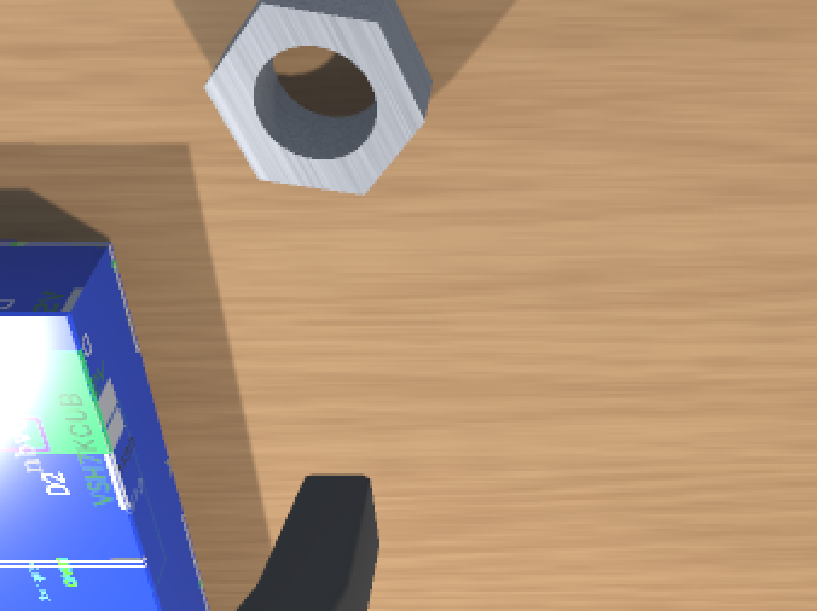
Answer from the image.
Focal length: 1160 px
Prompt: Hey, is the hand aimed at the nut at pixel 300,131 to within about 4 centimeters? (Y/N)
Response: N

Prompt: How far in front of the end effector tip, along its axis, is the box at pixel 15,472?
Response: around 11.2 centimeters

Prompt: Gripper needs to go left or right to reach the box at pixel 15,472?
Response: left

